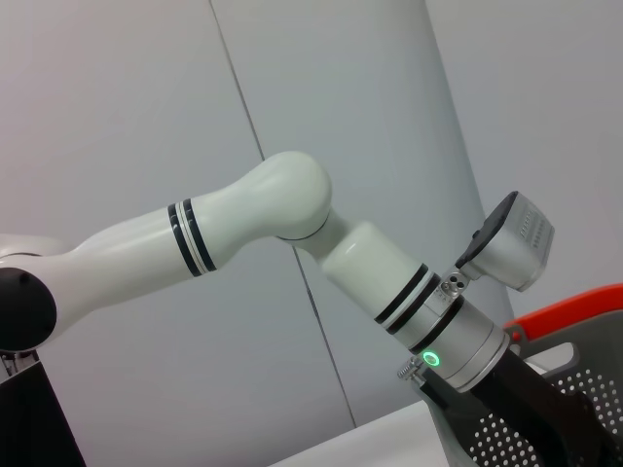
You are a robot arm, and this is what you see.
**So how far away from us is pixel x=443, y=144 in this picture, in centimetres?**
88.7 cm from the camera.

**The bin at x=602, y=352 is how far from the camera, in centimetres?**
Looks like 59.0 cm.

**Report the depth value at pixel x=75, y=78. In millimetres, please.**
It's 828 mm away.

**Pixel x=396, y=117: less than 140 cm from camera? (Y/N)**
Y

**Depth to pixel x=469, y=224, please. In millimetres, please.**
Its depth is about 915 mm.

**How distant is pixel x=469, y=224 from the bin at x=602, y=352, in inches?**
About 14.0 in, straight-line.

